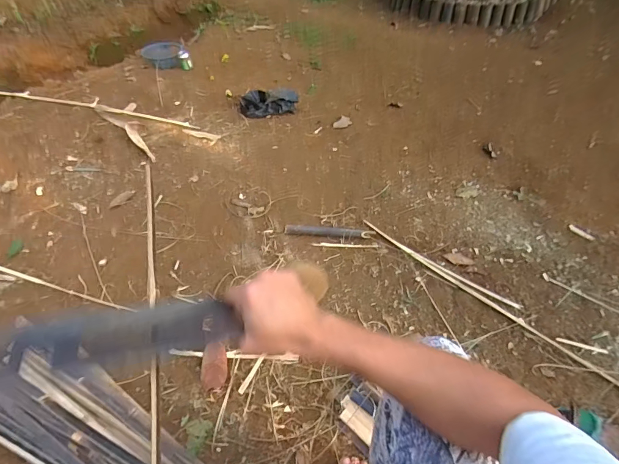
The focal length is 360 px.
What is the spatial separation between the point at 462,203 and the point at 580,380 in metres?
0.76

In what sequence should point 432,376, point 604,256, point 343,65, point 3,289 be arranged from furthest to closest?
point 343,65
point 604,256
point 3,289
point 432,376

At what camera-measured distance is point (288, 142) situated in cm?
173.4

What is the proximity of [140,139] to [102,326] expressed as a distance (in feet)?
3.24

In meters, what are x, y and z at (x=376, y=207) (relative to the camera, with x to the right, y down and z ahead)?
(0.268, -0.096, 1.422)

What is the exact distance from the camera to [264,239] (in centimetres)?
128.1

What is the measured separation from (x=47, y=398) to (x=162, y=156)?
104.8cm

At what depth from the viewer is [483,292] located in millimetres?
1120

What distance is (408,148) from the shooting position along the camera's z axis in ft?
5.69

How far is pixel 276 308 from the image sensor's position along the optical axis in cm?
38.9

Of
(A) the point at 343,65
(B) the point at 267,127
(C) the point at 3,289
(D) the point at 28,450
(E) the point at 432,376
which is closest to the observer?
(E) the point at 432,376

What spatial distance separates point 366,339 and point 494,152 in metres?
1.67

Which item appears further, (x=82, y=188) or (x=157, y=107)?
(x=157, y=107)

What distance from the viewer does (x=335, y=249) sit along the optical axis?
1270mm

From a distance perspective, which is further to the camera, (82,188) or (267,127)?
(267,127)

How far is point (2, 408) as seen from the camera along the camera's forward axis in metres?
0.85

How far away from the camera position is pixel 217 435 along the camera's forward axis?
843 millimetres

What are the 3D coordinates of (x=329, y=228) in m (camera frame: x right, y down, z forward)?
(0.077, -0.013, 1.310)

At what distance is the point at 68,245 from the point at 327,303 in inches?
35.08

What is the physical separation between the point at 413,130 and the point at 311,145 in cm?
56.8

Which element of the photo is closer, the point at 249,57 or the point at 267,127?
the point at 267,127

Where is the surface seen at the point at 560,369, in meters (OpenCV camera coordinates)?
(0.675, 0.370, 0.935)

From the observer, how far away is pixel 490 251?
1.26 m
